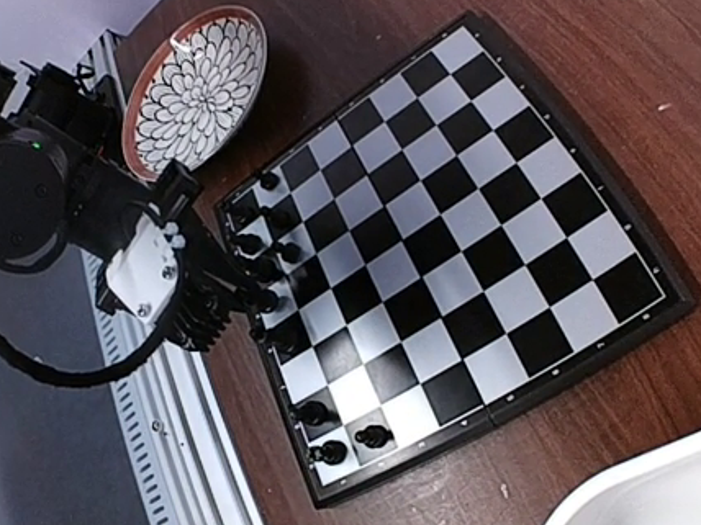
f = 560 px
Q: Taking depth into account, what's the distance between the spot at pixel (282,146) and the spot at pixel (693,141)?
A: Approximately 13.3 in.
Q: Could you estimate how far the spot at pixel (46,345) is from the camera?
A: Approximately 24.0 in.
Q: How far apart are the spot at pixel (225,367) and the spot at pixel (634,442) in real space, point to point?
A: Approximately 12.8 in.
